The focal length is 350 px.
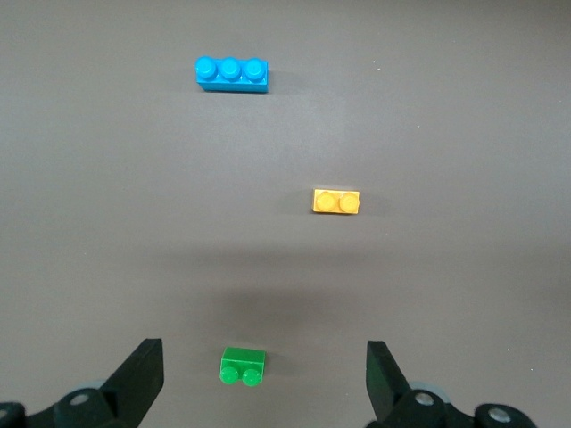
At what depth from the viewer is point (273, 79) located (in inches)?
19.45

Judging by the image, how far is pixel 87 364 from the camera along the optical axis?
537mm

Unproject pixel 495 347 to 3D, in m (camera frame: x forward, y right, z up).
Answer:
(0.550, 0.333, -0.208)

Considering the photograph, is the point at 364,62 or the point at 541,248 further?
the point at 541,248

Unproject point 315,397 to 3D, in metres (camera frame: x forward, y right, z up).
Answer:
(0.552, 0.043, -0.288)

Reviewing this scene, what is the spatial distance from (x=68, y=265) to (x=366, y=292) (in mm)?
455

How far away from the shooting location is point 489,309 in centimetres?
54.2

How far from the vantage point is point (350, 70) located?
1.624 ft

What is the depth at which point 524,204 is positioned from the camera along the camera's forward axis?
0.52 meters

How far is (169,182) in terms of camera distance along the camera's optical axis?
19.96 inches

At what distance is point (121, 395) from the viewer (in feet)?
0.38

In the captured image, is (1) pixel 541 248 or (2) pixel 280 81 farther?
(1) pixel 541 248

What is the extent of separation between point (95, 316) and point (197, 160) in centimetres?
28.8

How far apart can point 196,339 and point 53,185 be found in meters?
0.31

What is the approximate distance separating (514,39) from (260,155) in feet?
1.32

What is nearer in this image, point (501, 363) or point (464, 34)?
point (464, 34)

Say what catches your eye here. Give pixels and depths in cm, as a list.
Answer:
- yellow block (336, 201): 47.3 cm

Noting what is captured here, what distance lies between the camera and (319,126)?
50.3 centimetres
